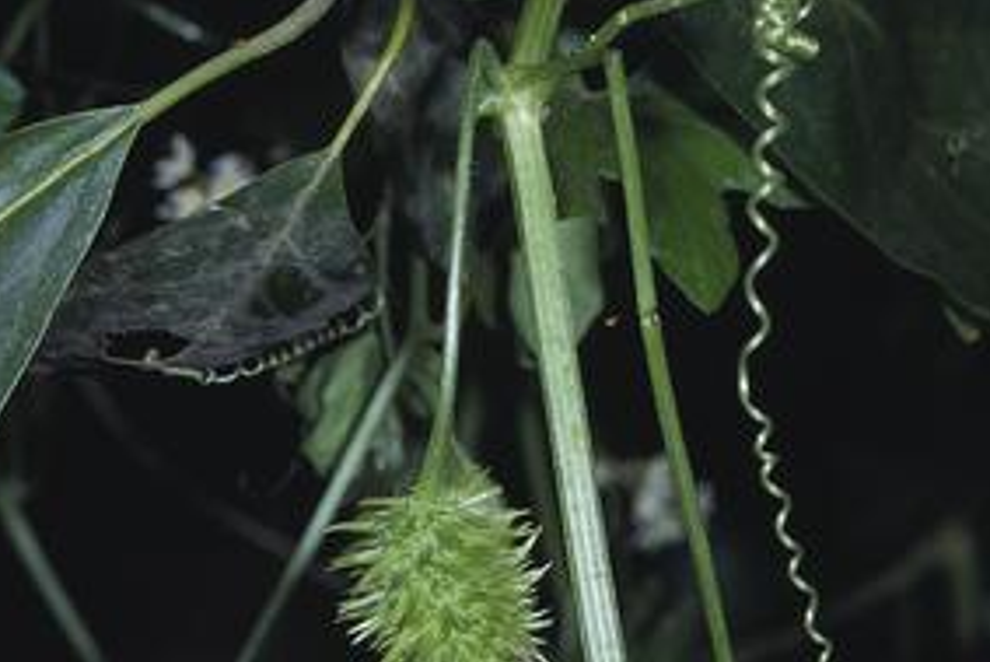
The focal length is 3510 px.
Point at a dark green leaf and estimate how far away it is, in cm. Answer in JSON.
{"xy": [225, 281], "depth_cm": 43.2}
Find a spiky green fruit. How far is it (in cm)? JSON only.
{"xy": [446, 593], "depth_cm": 38.7}
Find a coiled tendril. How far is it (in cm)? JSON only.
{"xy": [781, 68], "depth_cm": 43.2}
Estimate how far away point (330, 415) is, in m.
0.517
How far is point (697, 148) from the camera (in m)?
0.459
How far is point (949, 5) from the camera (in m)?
0.464
